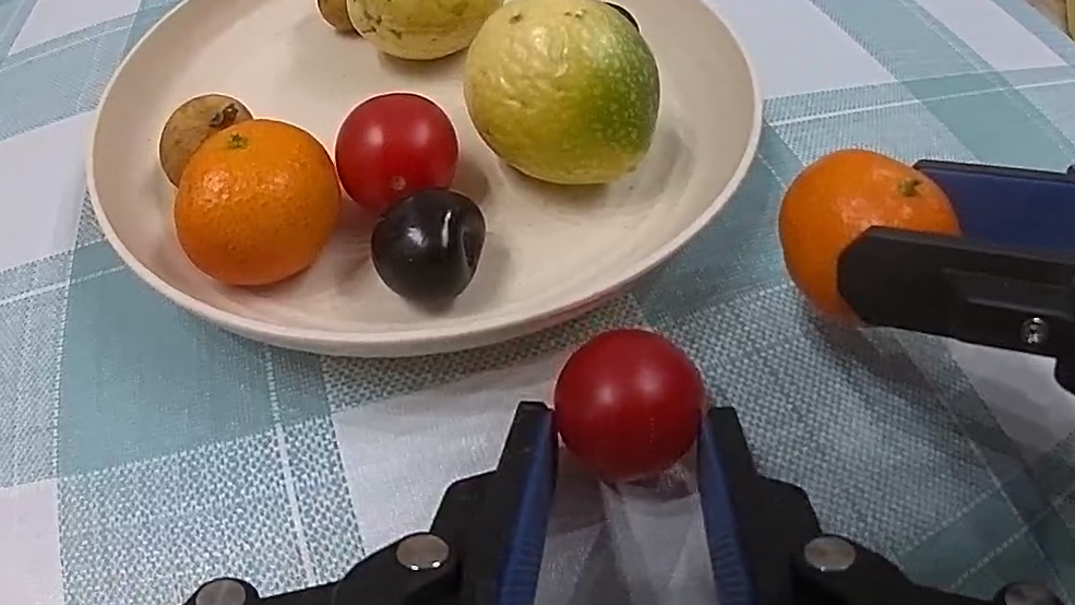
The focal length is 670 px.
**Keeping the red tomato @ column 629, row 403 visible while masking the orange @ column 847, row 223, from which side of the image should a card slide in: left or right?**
right

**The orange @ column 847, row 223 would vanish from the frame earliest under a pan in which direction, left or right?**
left

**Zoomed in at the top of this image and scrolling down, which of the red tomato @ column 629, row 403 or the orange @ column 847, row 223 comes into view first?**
the orange

